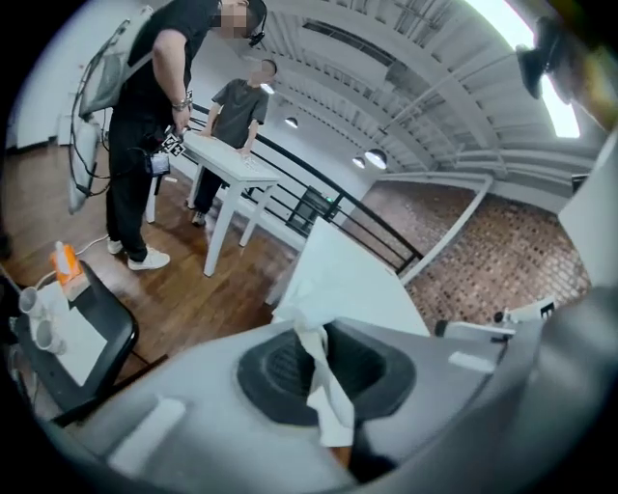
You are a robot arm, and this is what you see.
Seen from the camera, of the spot at (358,302) and the spot at (421,255) the further one is the spot at (421,255).
Of the table located at (339,279) and the spot at (410,308), the camera is farther from the spot at (410,308).
From the lens, the spot at (330,248) is about 52.6 cm away.
From the lens, the spot at (205,261) is about 93.6 cm away.
Taking depth into account, the table located at (339,279) and the spot at (230,264) are 101.4 cm apart.
In the real scene, the spot at (358,302) and the spot at (410,308) are separated by 36.3 cm, point to point.
The distance from the camera to the spot at (230,264) is 107.3 cm.
Straight-line distance, the spot at (218,303) to the spot at (330,248): 80.0 cm.
